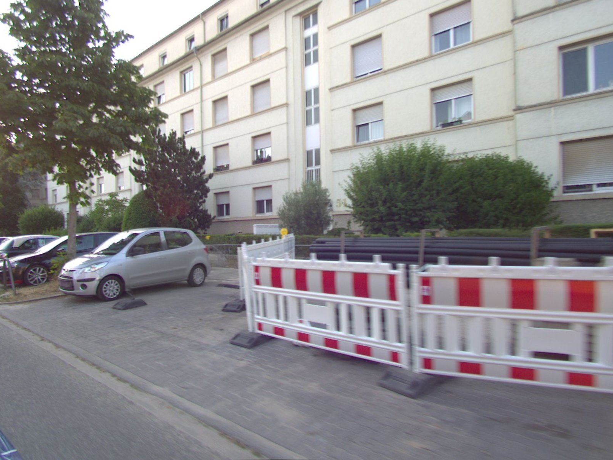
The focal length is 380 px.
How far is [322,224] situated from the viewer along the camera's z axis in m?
13.7

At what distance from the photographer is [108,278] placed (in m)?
8.02

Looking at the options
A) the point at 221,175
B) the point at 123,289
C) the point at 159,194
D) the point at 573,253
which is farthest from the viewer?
the point at 221,175

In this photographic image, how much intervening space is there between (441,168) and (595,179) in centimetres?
536

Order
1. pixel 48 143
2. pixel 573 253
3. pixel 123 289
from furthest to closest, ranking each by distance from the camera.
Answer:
1. pixel 48 143
2. pixel 123 289
3. pixel 573 253

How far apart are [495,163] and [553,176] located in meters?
2.38

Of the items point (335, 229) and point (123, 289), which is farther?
point (335, 229)

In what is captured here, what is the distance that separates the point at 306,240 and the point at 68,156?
22.4 ft

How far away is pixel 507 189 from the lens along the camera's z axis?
1110 cm

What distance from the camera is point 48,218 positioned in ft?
120

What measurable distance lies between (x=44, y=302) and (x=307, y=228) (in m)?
8.06

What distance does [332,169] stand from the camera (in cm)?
1912

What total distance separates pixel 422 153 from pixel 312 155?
38.5 feet

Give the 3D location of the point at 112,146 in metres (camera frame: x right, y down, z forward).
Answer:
(-4.72, -1.97, 8.99)

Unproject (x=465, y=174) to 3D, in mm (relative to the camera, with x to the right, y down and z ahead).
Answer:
(4744, -1616, 11793)

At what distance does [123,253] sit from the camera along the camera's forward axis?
24.5ft

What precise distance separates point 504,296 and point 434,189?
174 inches

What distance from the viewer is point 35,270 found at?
10549 millimetres

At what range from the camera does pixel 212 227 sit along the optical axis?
2510cm

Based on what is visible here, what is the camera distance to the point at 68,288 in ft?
26.8

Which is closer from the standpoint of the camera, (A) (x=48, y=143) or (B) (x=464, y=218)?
(A) (x=48, y=143)

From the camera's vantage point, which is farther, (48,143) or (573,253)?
(48,143)

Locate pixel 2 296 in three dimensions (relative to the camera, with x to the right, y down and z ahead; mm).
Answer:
(-7261, 1553, 8666)
